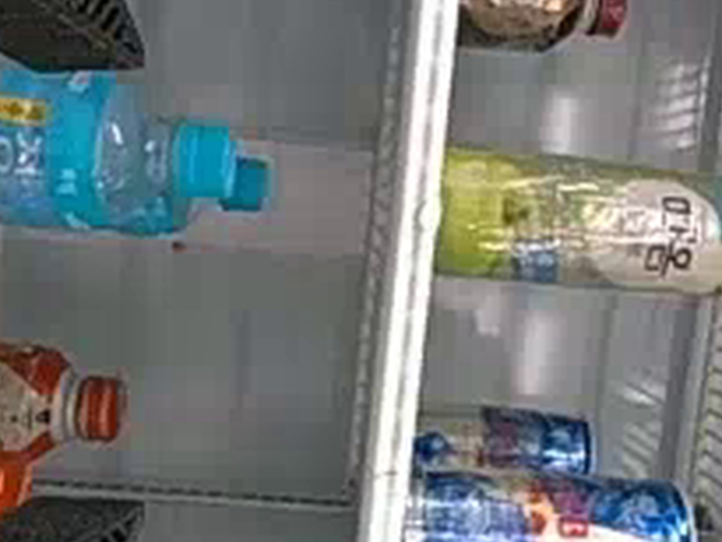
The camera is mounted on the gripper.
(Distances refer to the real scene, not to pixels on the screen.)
distance from the point at (89, 22) to the point at (579, 343) is roughly 519 mm
distance from the point at (530, 378) to the point at (561, 22) is roughly 292 mm
distance from the point at (642, 255) to the point at (191, 89) is roughly 393 mm
Looking through the camera, the point at (530, 378) is about 623 mm away.
In this image, the depth of the point at (709, 89) is roughly 603 mm.
As for the point at (561, 22) and the point at (579, 343), the farther away is the point at (579, 343).
